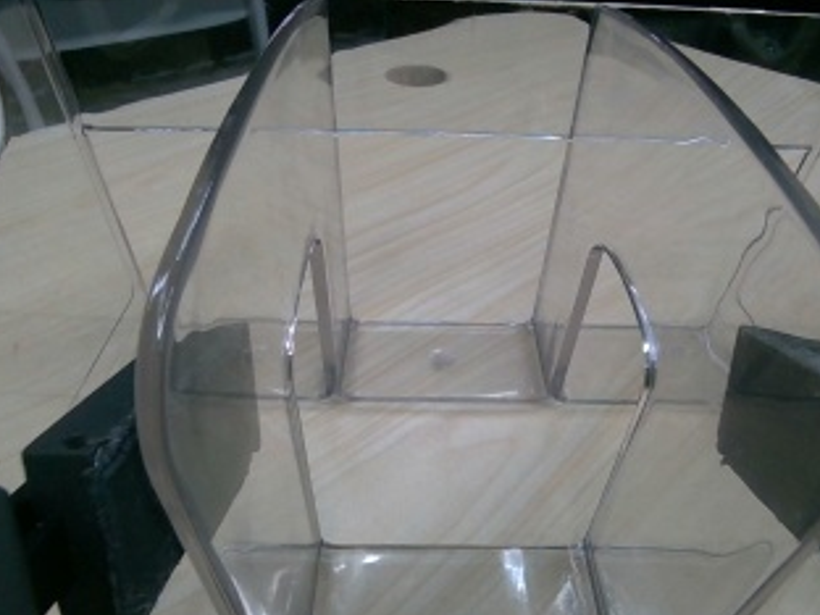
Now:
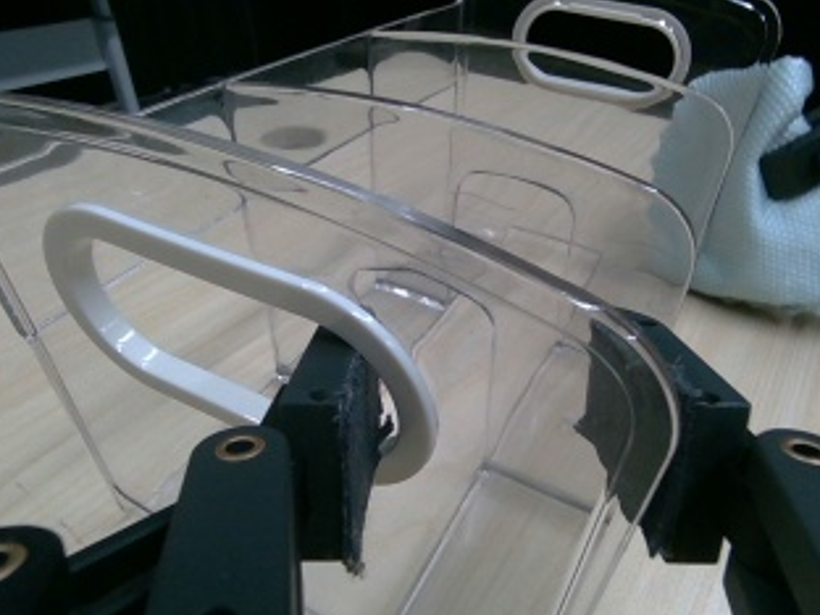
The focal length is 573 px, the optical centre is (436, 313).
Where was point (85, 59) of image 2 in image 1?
[230, 7]
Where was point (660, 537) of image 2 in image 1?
on the gripper
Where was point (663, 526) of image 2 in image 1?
on the gripper
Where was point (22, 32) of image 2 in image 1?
out of view
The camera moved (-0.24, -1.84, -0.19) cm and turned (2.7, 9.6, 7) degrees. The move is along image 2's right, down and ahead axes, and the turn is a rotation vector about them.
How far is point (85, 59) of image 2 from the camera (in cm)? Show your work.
Match in image 1: (230, 7)
Lens distortion: small
Without the rotation = (230, 7) rotated by (-2.7, -9.6, -7) degrees = (83, 52)
Shift in y = 52 - 59 = -7 px, too small to triangulate
Estimated depth ≈ 177.9 cm
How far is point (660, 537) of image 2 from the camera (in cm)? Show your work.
Match in image 1: it moves with the camera, so can't triangulate
Estimated depth ≈ 8.0 cm
